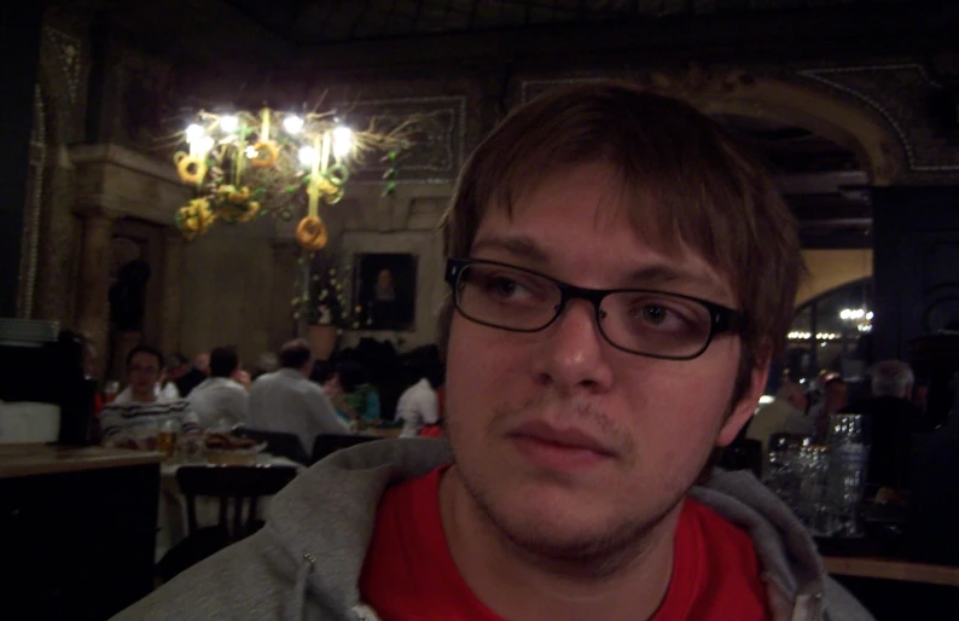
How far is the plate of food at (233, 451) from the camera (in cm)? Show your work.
Edges: (204, 449), (262, 449)
Actual size ≈ 29.8 cm
Size in the image = 262 − 204 = 58 px
Focal length ≈ 840 px
Depth = focal length × actual size / size in the image = 840 × 29.8 / 58 = 431.6 cm
